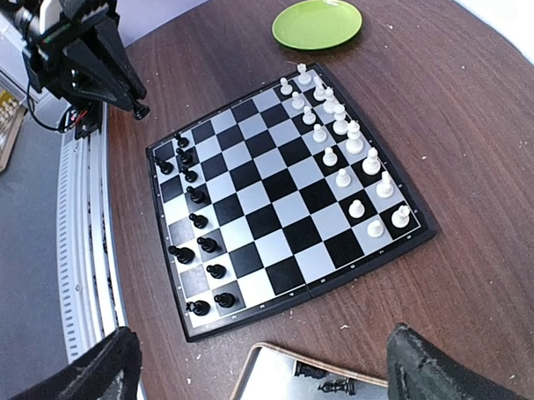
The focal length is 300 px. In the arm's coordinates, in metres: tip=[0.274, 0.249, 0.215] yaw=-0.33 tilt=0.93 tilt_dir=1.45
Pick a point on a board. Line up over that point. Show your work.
Board: pixel (292, 245)
Where the gripper would land: (316, 335)
Offset right in the image ~ -0.018 m
Offset up in the image ~ 0.091 m
Image right, in the arm's axes = (cos(yaw), sin(yaw)) = (cos(-0.33), sin(-0.33)) = (0.946, -0.324)
Image up, in the arm's axes = (-sin(yaw), cos(yaw)) = (0.324, 0.946)
Move = offset right * image right + offset up * image up = -0.018 * (0.946, -0.324) + 0.091 * (0.324, 0.946) = (0.012, 0.092) m
Target = tip + move = (0.274, 0.249) + (0.012, 0.092) = (0.286, 0.341) m
Distance to move = sqrt(0.012**2 + 0.092**2) = 0.093 m
Lined up to begin with (within 0.02 m)? 0.093 >= 0.02, so no
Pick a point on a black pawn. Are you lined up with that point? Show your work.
Black pawn: pixel (226, 299)
Where the gripper would land: (316, 335)
Offset right in the image ~ -0.084 m
Offset up in the image ~ 0.039 m
Image right, in the arm's axes = (cos(yaw), sin(yaw)) = (cos(-0.33), sin(-0.33)) = (0.946, -0.324)
Image up, in the arm's axes = (-sin(yaw), cos(yaw)) = (0.324, 0.946)
Move = offset right * image right + offset up * image up = -0.084 * (0.946, -0.324) + 0.039 * (0.324, 0.946) = (-0.067, 0.064) m
Target = tip + move = (0.274, 0.249) + (-0.067, 0.064) = (0.207, 0.313) m
Distance to move = sqrt((-0.067)**2 + 0.064**2) = 0.093 m
Lined up (within 0.02 m)? 0.093 >= 0.02, so no
